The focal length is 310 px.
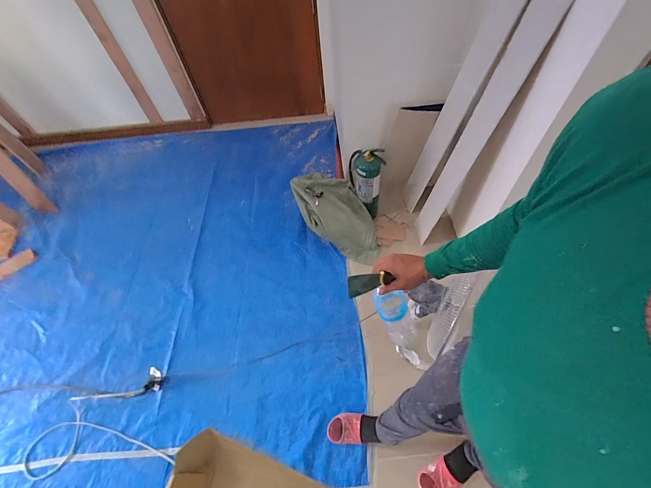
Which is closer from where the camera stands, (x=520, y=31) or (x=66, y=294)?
(x=520, y=31)

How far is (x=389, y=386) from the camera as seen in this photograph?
56.50 inches

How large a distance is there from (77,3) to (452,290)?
2642 millimetres

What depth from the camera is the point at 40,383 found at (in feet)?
5.023

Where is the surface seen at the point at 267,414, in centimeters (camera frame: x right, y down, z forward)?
(-26.1, 77.2, 138.9)

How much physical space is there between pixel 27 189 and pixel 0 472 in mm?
1615

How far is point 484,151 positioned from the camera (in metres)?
1.214

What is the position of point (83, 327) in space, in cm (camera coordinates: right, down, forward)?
(-126.1, 43.9, 164.9)

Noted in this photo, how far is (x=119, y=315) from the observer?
164.1cm

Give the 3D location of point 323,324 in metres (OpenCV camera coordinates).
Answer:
(-0.009, 0.418, 1.584)

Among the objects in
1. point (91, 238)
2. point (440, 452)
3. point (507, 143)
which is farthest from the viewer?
point (91, 238)

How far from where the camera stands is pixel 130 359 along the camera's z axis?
1.517 m

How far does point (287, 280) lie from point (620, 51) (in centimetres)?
157.6

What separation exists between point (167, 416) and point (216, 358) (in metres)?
0.306

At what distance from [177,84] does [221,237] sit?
137.6 centimetres

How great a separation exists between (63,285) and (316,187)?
1.533 m

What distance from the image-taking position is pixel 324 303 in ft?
5.471

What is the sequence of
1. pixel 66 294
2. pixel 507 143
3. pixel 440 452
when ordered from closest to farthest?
pixel 507 143 < pixel 440 452 < pixel 66 294

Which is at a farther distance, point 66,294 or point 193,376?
point 66,294

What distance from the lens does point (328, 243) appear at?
6.090 feet

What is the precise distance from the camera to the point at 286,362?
1.513m

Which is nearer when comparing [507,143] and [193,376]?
[507,143]

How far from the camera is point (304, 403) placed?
1.402 meters
